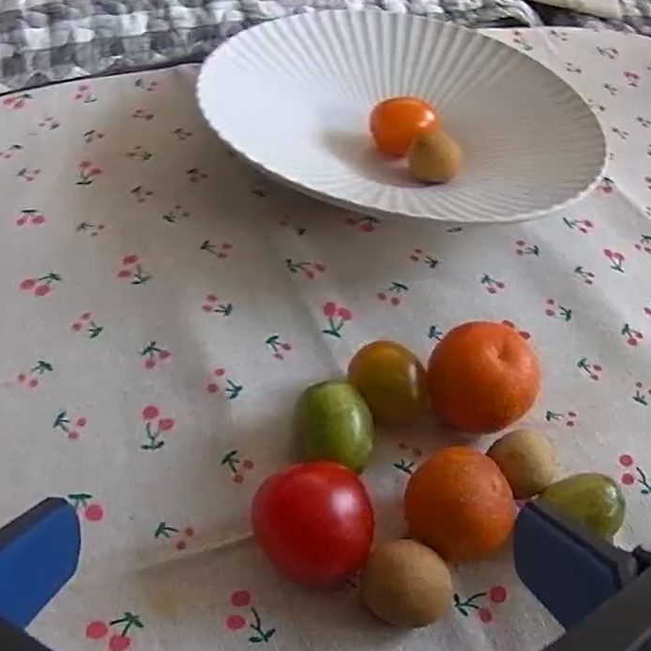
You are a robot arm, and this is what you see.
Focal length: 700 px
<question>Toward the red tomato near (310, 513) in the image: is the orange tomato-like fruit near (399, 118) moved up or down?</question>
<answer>down</answer>
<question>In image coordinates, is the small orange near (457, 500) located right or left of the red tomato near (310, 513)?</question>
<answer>right</answer>
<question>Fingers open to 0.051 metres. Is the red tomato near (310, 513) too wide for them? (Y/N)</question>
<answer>N</answer>
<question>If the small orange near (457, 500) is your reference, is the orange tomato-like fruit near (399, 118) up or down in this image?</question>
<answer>up</answer>
